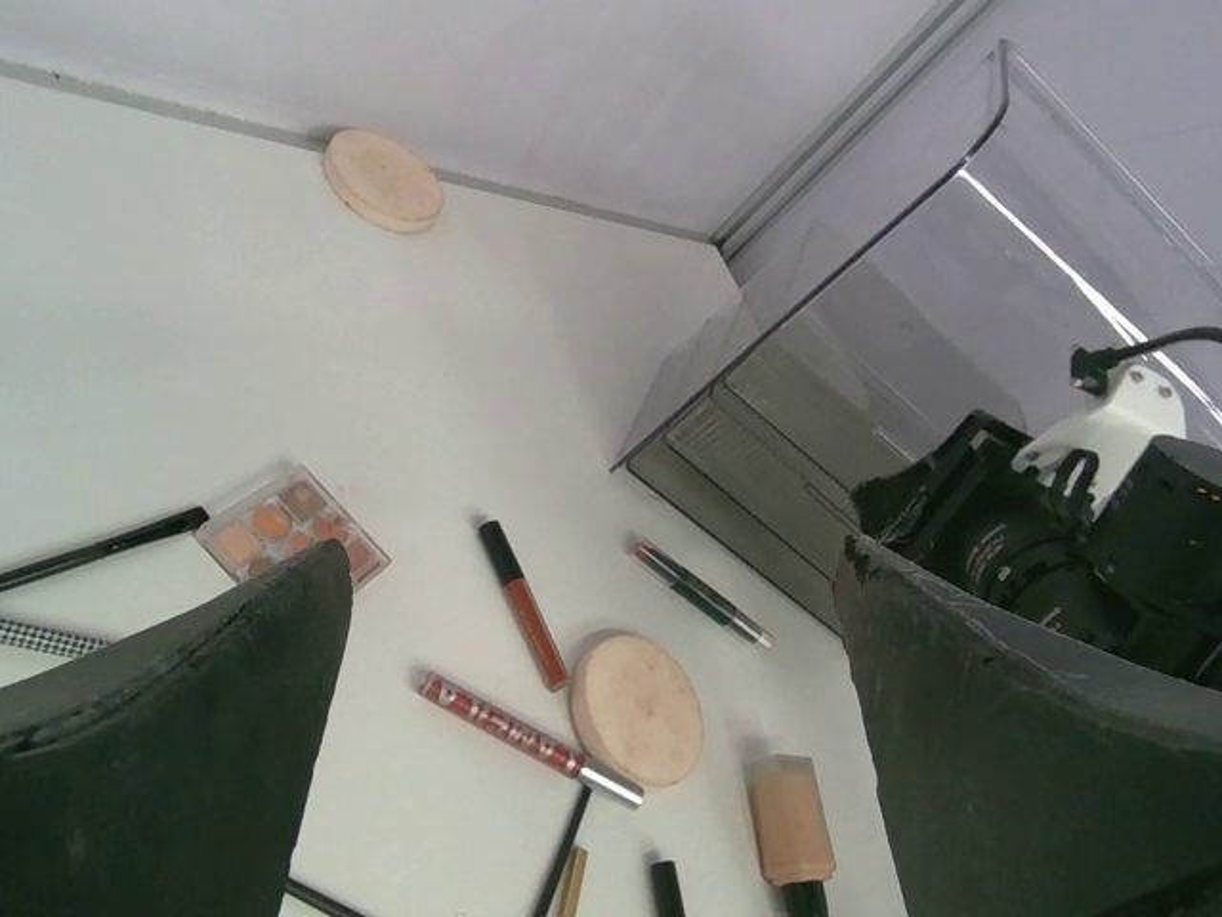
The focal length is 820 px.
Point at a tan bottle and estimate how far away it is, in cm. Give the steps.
Location: (789, 816)
Edges: (758, 844), (828, 830)
Size in pixels = sqrt((828 - 758)**2 + (844 - 830)**2) = 71 px
Actual size ~ 4.1 cm
Distance = focal length * actual size / size in pixels = 820 * 4.1 / 71 = 47.4 cm
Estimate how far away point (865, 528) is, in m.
0.479
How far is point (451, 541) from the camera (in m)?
0.468
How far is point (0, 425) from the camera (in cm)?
35.6
